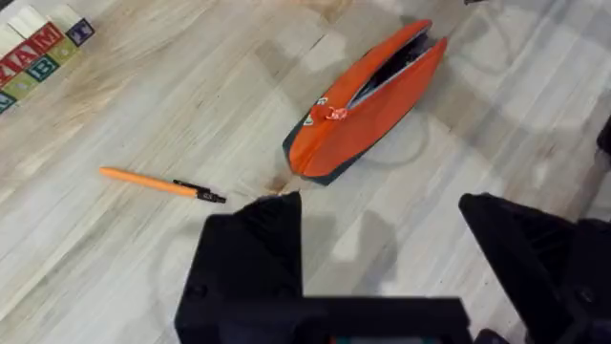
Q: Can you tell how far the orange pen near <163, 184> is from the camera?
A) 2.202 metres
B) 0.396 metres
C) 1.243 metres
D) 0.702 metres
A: B
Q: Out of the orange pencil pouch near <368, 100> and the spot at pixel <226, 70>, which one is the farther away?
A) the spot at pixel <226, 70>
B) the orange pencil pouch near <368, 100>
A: A
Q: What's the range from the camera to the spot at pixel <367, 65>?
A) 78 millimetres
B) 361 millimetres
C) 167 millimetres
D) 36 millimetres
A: B
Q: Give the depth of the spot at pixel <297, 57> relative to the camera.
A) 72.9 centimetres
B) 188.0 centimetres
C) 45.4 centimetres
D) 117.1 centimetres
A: C
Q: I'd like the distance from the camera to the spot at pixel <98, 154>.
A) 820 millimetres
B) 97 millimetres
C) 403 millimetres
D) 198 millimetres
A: C
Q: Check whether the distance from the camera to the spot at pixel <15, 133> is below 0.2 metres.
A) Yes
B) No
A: B
